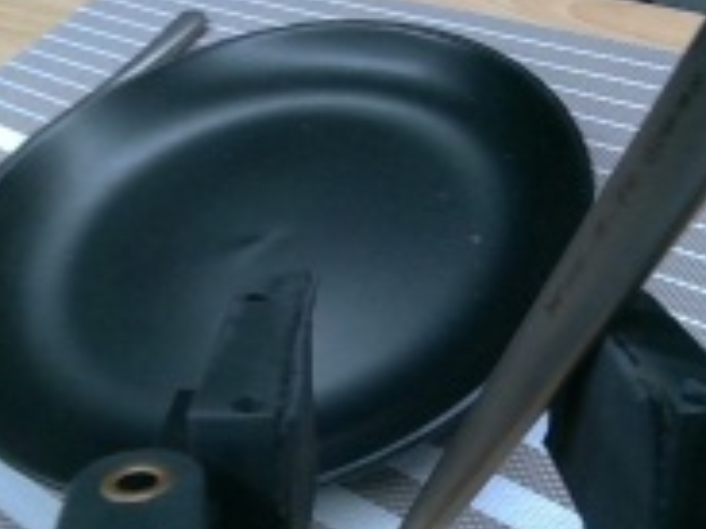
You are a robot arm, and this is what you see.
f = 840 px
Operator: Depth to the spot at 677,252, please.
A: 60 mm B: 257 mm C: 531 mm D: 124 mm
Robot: B
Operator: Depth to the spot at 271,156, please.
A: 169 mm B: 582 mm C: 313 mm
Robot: C
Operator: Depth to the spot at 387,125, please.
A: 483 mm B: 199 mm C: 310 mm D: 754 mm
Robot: C
